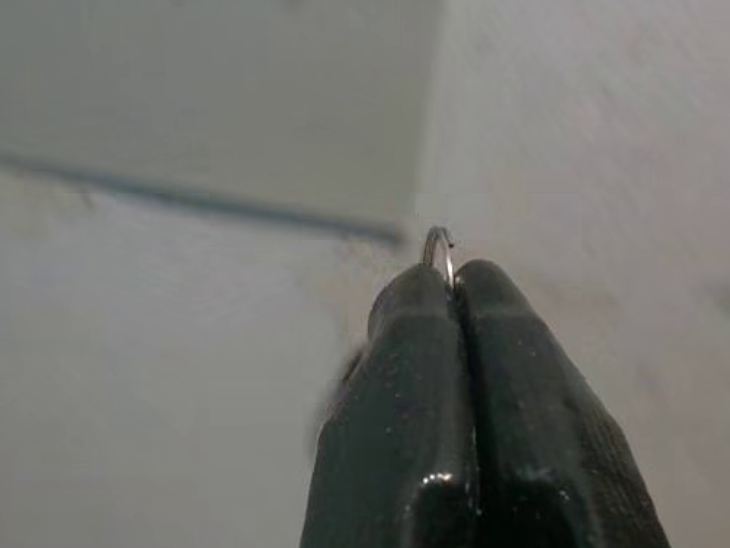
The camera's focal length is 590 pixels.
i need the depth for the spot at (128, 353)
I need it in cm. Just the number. 43.2
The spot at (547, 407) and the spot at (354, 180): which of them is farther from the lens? spot at (354, 180)
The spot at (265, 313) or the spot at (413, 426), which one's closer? spot at (413, 426)
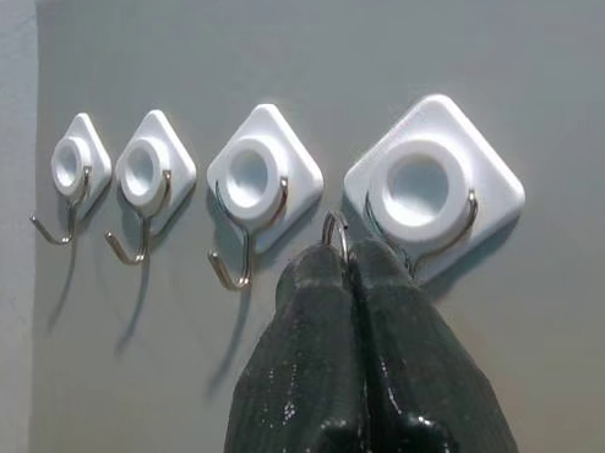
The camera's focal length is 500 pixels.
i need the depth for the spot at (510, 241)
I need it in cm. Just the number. 11.8
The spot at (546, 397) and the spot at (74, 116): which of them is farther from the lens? spot at (74, 116)
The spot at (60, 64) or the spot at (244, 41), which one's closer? spot at (244, 41)
